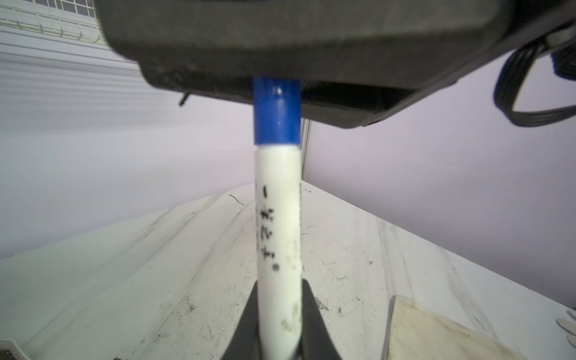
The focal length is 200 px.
The distance between the lens and the surface at (407, 192) is 56.6 centimetres.
From the lens, the surface at (491, 288) is about 38.5 centimetres away.
The distance from the camera to the surface at (108, 260) is 33.5 centimetres.
